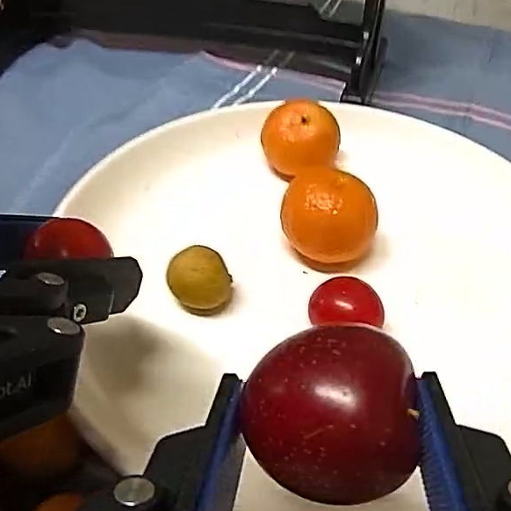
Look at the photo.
> The mandarin seen at 328,207 — depth, in inches?
It's roughly 9.3 inches from the lens.
> Tell me how wide the mandarin seen at 328,207 is. I need it in inches.
1.8 inches or so.
> Report the point-to-point distance between the white plate seen at 494,291 and the mandarin seen at 328,207. I need it in inches.
The distance is about 3.5 inches.
> How far does the camera sit from the white plate, in inches?
Looks like 9.9 inches.
> Next: the tomato seen at 342,298 or the red fruit seen at 323,413, which is closer to the camera?
The closer one is the red fruit.
